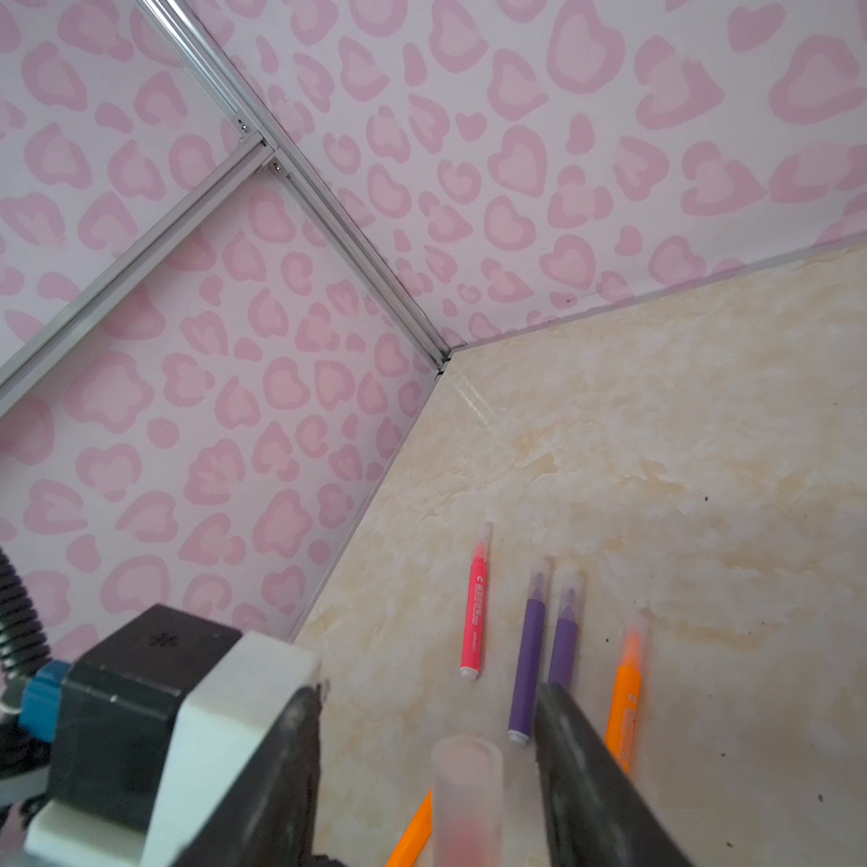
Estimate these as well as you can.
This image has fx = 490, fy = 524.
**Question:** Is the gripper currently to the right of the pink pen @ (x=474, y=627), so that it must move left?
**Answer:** no

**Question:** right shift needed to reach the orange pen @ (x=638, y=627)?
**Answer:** yes

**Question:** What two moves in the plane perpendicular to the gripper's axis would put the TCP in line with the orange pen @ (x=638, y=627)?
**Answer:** 15.1 cm to the right, 17.5 cm down

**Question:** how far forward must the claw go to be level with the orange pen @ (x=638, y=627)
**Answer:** ~18.1 cm

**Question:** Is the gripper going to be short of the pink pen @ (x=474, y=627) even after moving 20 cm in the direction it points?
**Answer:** yes

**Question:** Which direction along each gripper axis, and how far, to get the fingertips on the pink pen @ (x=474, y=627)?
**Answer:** 4.7 cm to the right, 23.9 cm down, 24.2 cm forward

